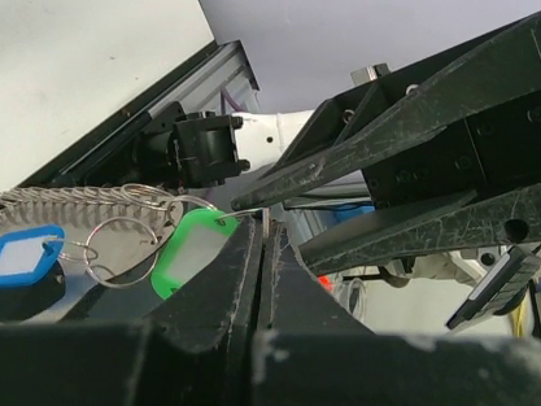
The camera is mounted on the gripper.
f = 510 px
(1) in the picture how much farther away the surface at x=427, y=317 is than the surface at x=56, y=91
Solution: 227.7 cm.
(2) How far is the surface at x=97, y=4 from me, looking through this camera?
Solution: 58.9 cm.
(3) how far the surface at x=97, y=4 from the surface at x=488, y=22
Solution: 50.8 cm.
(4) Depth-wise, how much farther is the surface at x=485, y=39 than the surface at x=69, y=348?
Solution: 12.2 cm.
